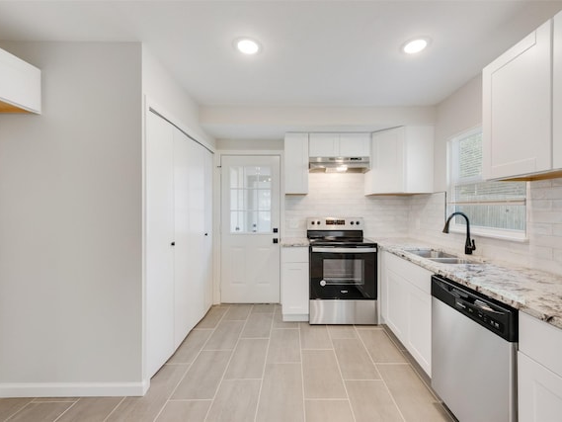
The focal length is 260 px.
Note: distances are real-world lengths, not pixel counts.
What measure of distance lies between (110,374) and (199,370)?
606 mm

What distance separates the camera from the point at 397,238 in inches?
129

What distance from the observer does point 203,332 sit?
9.06ft

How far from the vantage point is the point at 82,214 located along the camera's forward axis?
186 cm

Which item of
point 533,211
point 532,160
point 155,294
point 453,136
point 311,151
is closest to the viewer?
point 532,160

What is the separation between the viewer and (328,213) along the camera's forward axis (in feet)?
11.4

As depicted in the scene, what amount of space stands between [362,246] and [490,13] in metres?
2.10

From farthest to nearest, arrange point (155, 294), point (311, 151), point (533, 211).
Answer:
point (311, 151)
point (155, 294)
point (533, 211)

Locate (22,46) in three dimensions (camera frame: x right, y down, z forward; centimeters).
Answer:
(-176, -112, 187)

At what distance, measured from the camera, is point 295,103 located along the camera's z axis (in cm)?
277

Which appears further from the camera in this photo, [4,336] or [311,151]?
[311,151]

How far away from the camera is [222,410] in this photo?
5.55 ft

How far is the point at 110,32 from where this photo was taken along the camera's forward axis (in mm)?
1752

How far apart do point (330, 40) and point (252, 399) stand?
247 cm

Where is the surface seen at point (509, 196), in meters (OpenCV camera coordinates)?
(1.71, -0.11, 1.86)

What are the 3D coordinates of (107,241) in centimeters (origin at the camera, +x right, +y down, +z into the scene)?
(-119, 21, 185)

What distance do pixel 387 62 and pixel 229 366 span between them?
8.95 feet

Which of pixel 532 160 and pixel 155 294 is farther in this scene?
pixel 155 294

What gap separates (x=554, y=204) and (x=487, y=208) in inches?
23.2

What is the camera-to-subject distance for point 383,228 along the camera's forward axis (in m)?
3.40

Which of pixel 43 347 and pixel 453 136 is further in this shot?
pixel 453 136

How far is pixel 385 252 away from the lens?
106 inches

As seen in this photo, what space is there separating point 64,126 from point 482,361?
9.43 feet
